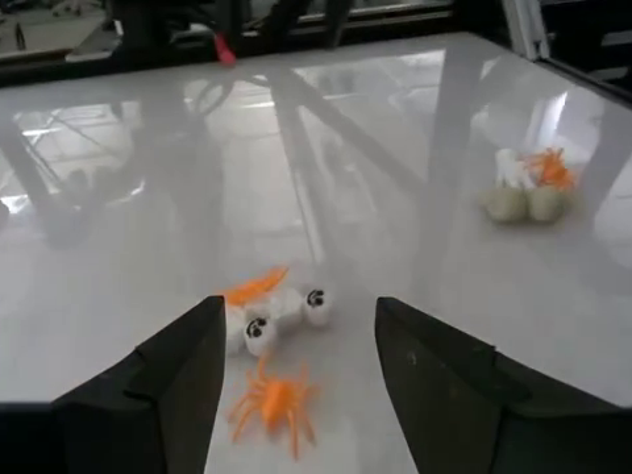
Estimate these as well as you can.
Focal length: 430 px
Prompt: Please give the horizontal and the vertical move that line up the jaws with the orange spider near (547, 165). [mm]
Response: 132 mm to the right, 19 mm up

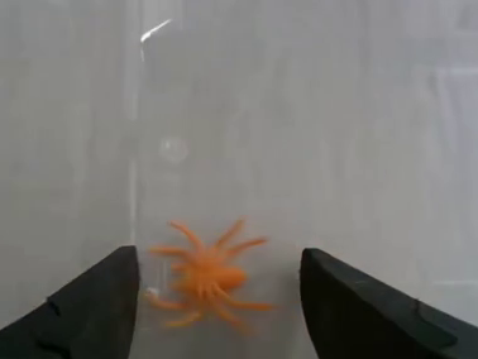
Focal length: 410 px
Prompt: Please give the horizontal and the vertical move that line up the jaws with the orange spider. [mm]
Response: 5 mm to the left, 2 mm down

